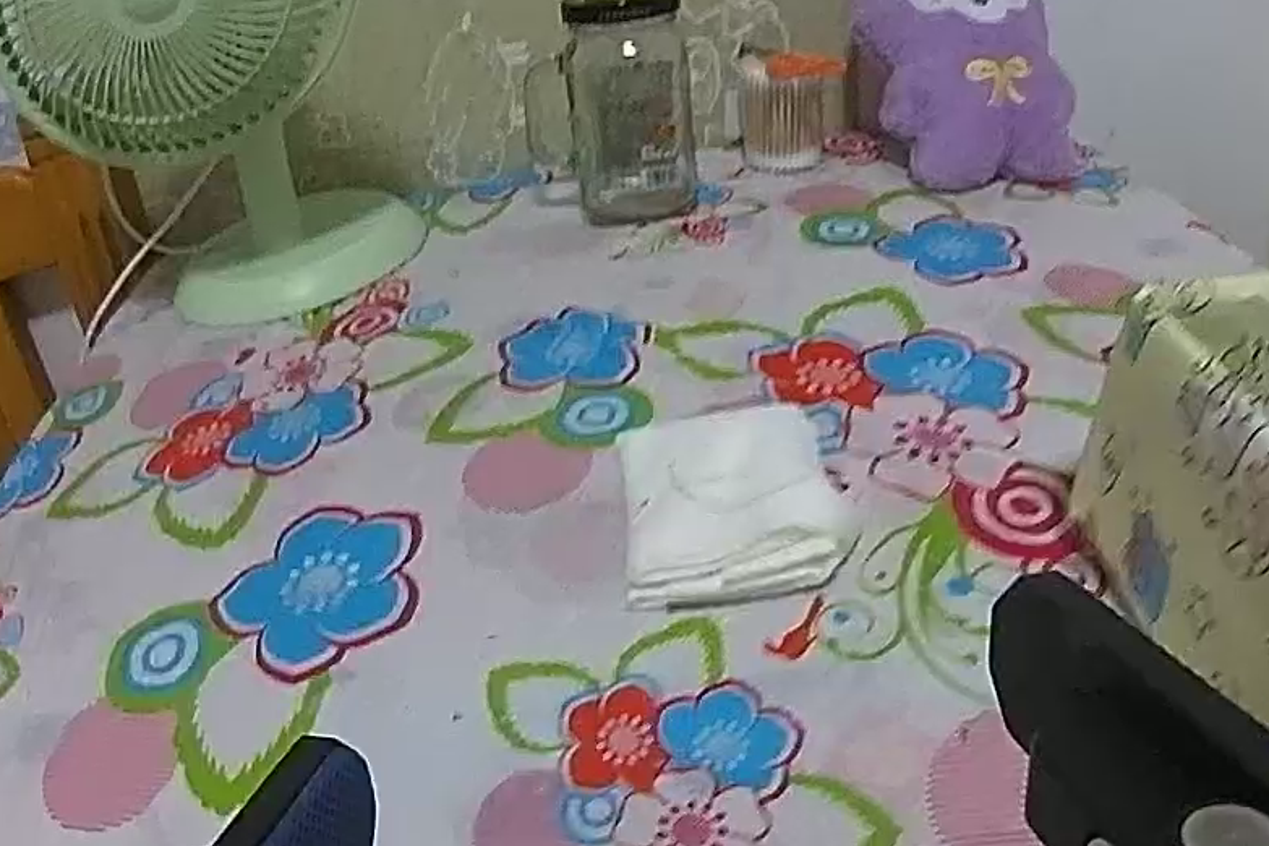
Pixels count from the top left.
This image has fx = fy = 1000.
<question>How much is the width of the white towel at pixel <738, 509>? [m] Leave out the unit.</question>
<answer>0.071</answer>
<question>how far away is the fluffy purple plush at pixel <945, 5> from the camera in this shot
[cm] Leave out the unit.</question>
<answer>60.1</answer>
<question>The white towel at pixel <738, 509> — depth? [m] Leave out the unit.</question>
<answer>0.322</answer>
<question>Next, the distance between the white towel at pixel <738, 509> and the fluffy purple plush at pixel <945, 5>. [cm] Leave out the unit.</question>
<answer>43.8</answer>
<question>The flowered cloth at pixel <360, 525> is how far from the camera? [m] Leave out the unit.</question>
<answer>0.363</answer>
